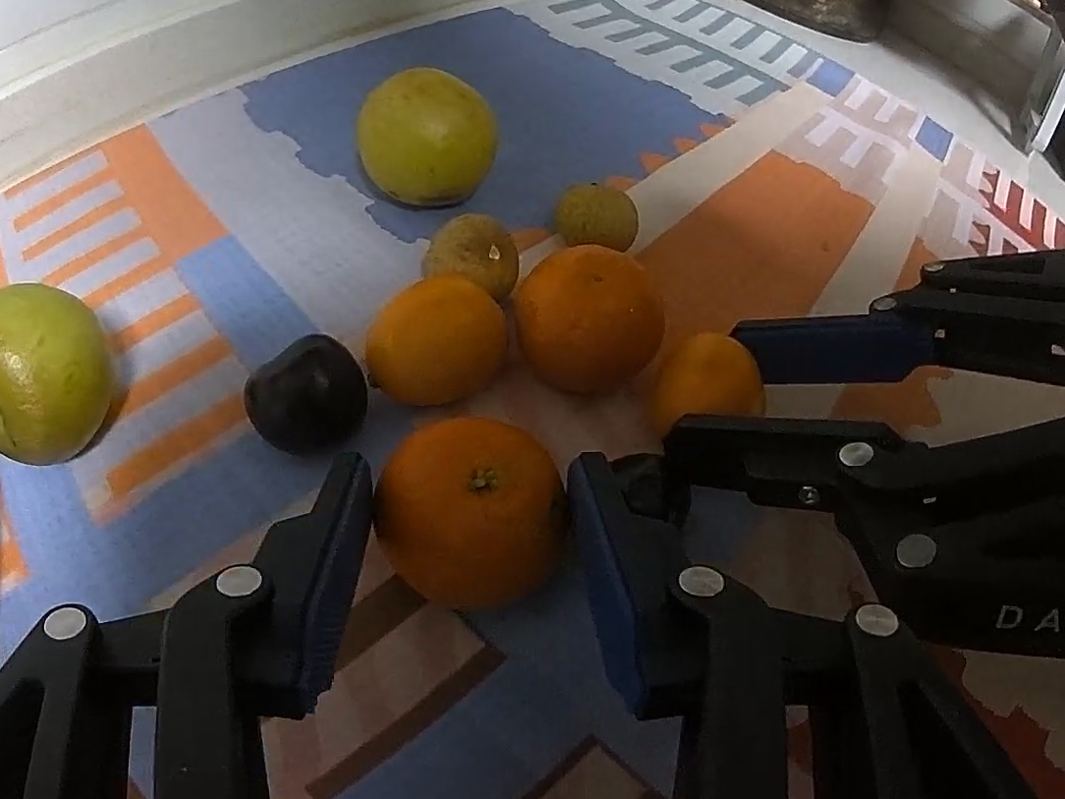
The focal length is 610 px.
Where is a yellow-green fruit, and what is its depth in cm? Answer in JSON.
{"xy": [423, 129], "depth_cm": 19.1}
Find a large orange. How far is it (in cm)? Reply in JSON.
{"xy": [473, 510], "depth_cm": 10.7}
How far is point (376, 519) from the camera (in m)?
0.116
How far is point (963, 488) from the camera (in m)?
0.072
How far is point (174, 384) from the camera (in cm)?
16.1
